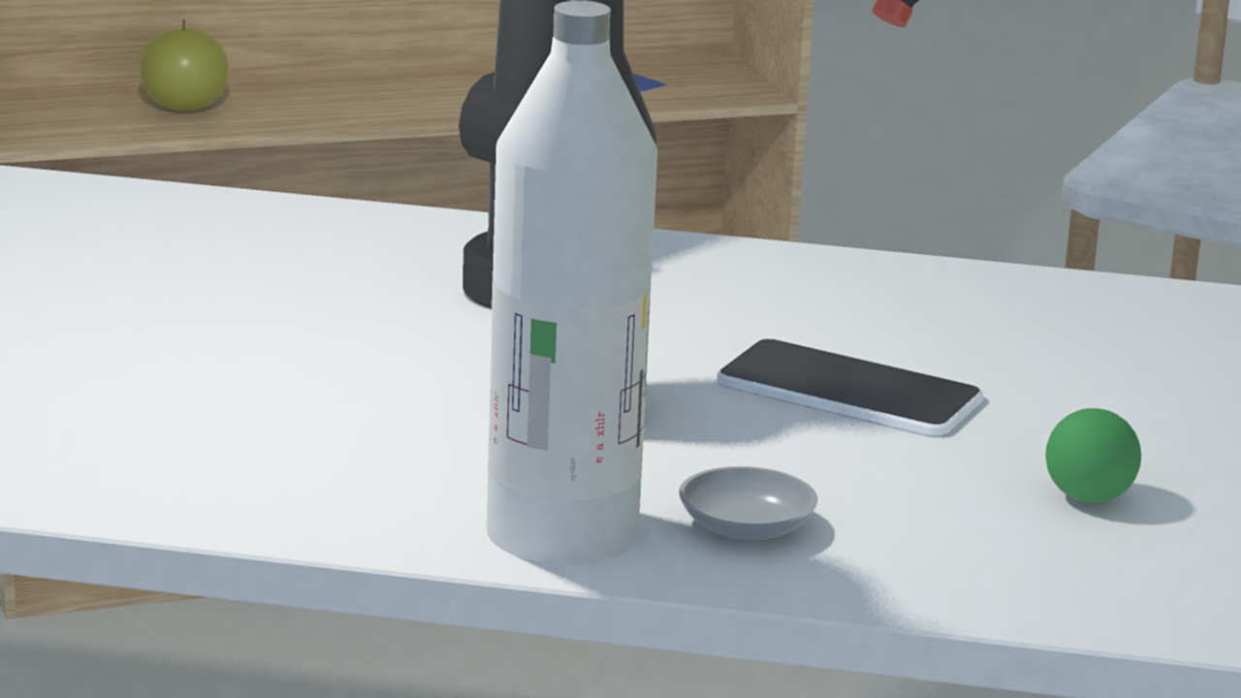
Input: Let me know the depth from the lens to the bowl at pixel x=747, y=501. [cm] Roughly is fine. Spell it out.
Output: one hundred seventy-seven centimetres
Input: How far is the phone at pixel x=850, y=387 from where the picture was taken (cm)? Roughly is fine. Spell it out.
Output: one hundred ninety-three centimetres
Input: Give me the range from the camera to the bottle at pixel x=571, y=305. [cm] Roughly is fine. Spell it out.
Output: one hundred sixty-three centimetres
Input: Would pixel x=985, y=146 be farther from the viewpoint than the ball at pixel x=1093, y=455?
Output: yes
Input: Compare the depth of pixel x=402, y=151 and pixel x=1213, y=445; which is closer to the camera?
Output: pixel x=1213, y=445
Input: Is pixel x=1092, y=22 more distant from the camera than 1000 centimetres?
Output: no
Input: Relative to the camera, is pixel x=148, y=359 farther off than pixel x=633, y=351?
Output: yes
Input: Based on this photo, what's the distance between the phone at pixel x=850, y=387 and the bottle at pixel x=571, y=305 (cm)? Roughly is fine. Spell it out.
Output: thirty-four centimetres
